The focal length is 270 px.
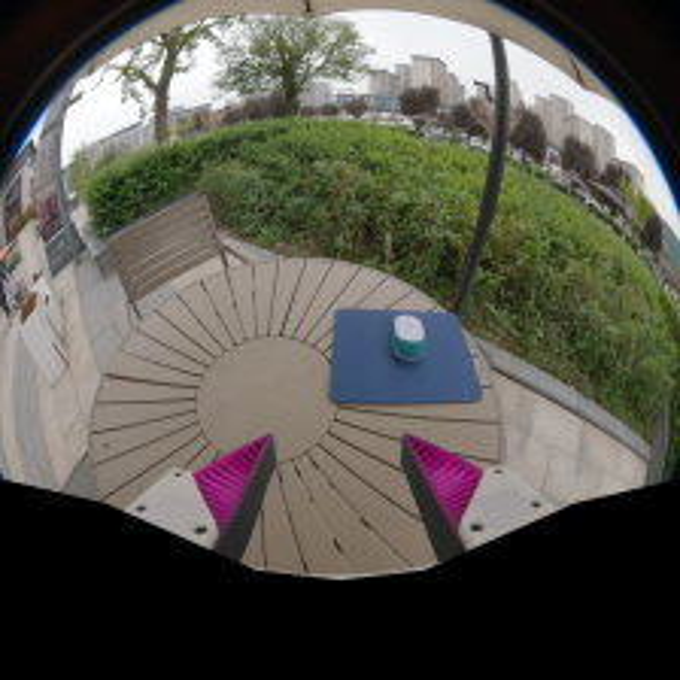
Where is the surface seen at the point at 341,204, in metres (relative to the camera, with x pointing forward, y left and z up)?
(1.735, -0.008, 0.960)

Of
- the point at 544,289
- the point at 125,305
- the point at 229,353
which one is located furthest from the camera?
the point at 544,289

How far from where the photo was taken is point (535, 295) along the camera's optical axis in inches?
52.32

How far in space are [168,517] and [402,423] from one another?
14.00 inches

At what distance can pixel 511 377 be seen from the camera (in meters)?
1.343

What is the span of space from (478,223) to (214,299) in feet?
2.599

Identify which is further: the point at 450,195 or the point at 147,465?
the point at 450,195

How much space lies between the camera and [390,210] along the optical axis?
61.19 inches

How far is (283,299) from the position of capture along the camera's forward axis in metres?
0.559

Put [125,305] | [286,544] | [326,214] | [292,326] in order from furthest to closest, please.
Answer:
[326,214]
[125,305]
[292,326]
[286,544]

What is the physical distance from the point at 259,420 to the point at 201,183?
2865 mm

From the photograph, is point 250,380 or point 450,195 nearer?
point 250,380

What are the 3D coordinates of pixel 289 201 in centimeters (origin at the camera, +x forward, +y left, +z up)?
(200.3, 42.6, 115.7)

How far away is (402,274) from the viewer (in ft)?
5.496

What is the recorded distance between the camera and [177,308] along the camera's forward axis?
53.8 centimetres

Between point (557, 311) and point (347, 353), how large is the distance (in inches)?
65.19

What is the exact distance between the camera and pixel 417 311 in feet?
1.775

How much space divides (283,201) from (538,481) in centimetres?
270.3

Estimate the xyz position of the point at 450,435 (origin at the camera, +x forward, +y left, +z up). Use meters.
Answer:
(0.359, -0.167, -0.146)

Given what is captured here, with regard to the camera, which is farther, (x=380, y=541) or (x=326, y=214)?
(x=326, y=214)

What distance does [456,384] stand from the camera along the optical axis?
0.418 m

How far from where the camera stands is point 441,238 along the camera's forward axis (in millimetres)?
1412

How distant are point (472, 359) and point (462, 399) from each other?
9.2 cm
